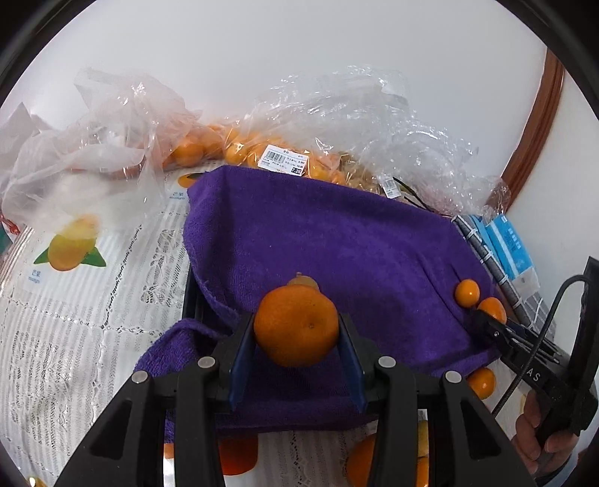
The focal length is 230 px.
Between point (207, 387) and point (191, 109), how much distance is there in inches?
14.76

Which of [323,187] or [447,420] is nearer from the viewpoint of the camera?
[447,420]

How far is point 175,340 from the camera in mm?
89

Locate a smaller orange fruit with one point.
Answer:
(303, 281)

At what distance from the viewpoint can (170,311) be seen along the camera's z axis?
0.13 metres

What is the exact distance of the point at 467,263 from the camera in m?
0.25

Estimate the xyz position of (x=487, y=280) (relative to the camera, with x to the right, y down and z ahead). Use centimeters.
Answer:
(24.8, 2.7, 22.1)

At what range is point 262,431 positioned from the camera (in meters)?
0.10

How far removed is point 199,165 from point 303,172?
13.8 cm

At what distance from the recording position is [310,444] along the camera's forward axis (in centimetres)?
10.3

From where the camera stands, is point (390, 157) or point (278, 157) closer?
point (278, 157)

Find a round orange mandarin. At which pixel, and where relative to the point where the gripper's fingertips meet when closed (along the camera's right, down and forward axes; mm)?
(297, 326), offset (1, -5, -32)

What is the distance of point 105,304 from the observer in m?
0.12

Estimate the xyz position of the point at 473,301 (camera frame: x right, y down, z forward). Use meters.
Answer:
(0.199, 0.047, 0.200)

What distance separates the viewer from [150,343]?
0.12 m

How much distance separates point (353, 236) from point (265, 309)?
161 millimetres

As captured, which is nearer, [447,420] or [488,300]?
[447,420]

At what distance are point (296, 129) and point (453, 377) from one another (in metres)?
0.33

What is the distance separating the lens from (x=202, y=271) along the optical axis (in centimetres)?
12.3

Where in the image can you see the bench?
(75,337)
